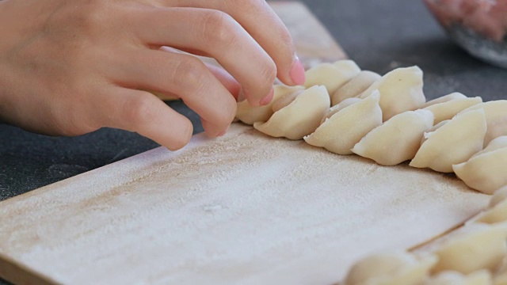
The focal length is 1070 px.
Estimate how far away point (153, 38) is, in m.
0.577
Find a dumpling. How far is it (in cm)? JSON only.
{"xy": [395, 138], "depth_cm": 56.9}
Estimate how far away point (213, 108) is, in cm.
57.9
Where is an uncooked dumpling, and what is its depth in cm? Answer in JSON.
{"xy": [348, 126], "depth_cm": 58.3}
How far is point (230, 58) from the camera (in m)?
0.572
